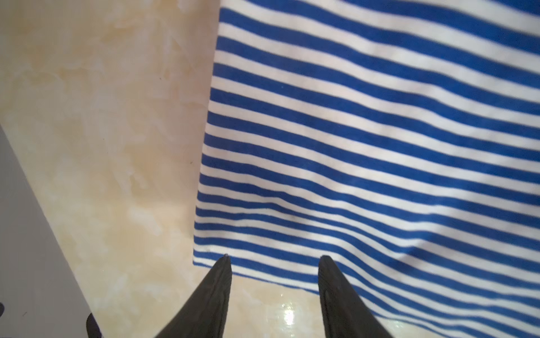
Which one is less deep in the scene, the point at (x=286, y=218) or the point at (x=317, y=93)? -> the point at (x=317, y=93)
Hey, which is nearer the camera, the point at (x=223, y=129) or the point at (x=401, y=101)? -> the point at (x=401, y=101)
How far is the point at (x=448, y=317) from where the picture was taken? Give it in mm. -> 121mm
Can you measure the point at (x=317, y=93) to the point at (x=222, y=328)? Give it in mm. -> 105mm
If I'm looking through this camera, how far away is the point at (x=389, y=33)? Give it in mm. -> 73mm
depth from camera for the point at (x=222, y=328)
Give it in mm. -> 82mm
